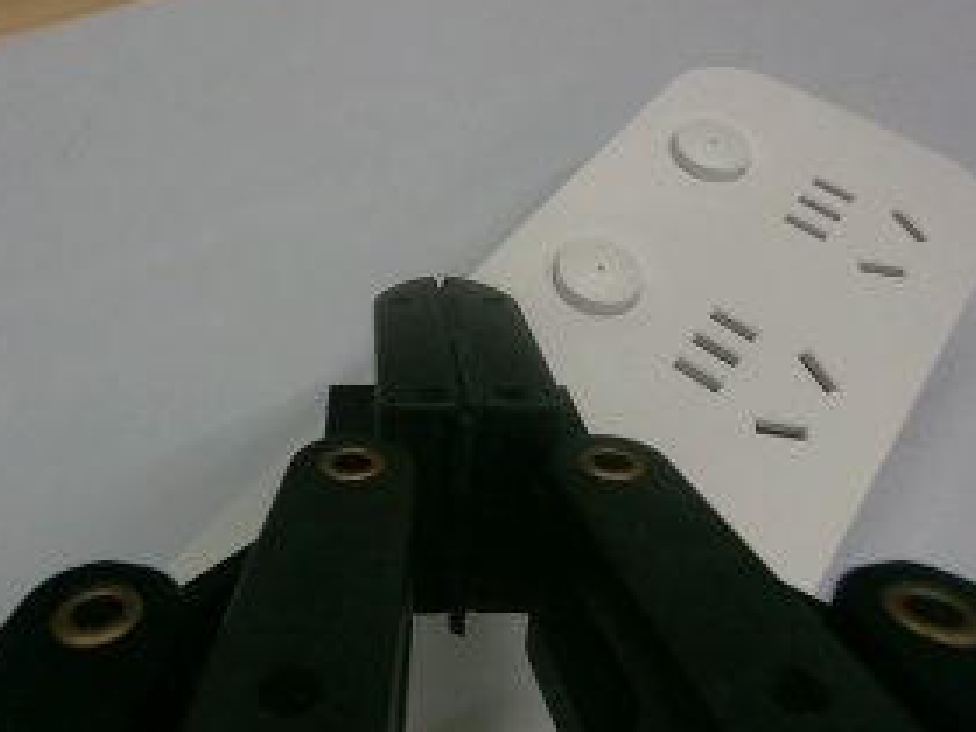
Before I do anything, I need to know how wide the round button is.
1.4 cm
